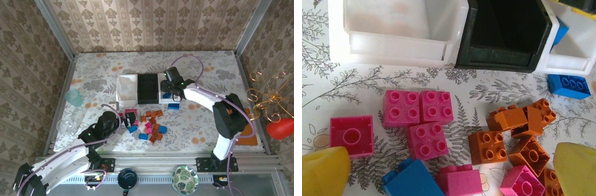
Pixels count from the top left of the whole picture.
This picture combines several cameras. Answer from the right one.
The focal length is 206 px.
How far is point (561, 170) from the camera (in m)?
0.087
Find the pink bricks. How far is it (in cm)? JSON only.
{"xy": [415, 107], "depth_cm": 19.7}
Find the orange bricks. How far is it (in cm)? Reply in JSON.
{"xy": [510, 120], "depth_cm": 22.0}
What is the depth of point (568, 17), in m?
0.350
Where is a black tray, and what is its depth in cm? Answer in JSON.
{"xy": [503, 11], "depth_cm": 31.9}
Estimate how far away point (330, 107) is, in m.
0.185
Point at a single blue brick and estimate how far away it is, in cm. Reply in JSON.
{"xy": [567, 86], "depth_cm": 30.5}
